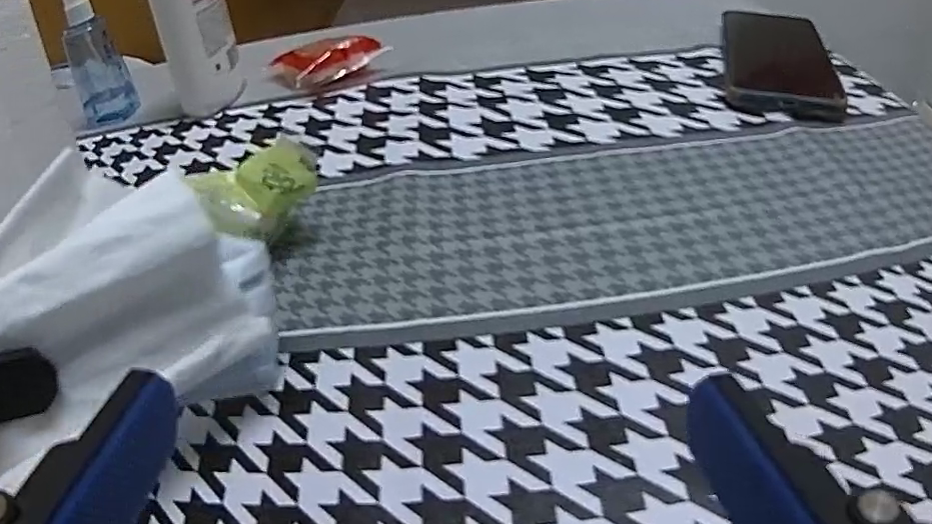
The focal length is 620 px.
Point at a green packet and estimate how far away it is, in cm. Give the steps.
Position in the image: (259, 185)
Edge pixels: (244, 158), (279, 236)
Apparent size = √((279 - 244)² + (236 - 158)²) = 85 px
True size ≈ 3.6 cm
Depth = focal length · true size / apparent size = 620 · 3.6 / 85 = 26.3 cm
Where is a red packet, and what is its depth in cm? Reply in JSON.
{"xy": [329, 60], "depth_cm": 41.7}
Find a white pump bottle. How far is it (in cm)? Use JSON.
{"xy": [186, 10], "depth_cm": 38.2}
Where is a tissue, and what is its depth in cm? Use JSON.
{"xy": [109, 280], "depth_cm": 14.6}
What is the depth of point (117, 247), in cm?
14.9
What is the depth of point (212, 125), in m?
0.409
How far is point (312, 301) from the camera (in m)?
0.240
